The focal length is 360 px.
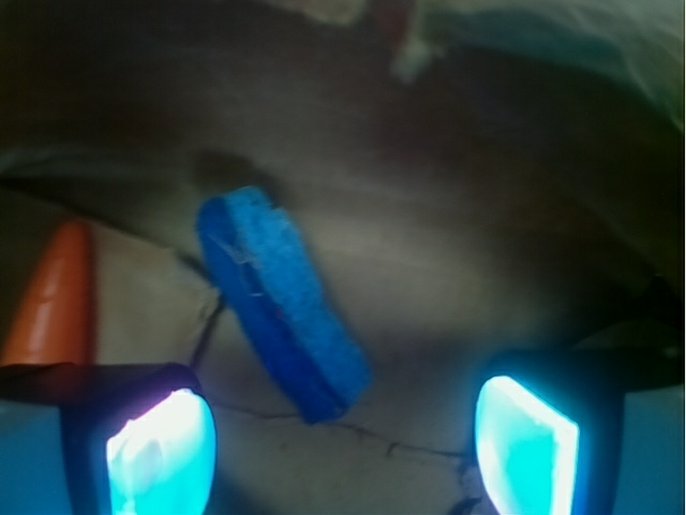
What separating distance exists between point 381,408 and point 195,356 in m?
0.07

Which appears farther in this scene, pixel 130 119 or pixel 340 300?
pixel 340 300

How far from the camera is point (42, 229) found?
4.58 inches

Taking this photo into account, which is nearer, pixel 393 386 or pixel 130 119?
pixel 130 119

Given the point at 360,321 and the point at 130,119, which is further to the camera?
the point at 360,321

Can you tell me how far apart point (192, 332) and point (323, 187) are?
0.06 meters

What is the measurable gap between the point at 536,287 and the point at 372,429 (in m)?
0.07

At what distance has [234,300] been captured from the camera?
9.8cm

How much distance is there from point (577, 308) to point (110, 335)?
15.7 centimetres

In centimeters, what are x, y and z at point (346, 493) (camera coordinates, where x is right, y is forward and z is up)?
(0.7, 12.0, -8.0)

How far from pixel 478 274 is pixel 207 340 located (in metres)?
0.09

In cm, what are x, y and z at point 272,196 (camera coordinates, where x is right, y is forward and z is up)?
(-1.7, 11.1, 2.1)

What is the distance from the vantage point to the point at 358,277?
0.12 m

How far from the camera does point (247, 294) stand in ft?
0.31

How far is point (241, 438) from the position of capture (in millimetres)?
119

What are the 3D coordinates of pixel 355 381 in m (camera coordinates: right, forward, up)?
(0.008, 0.095, -0.032)

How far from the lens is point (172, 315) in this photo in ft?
0.38

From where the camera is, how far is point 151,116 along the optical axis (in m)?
0.09

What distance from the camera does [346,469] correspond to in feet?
0.39

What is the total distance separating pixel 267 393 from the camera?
0.12 meters

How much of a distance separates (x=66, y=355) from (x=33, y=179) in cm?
6.0
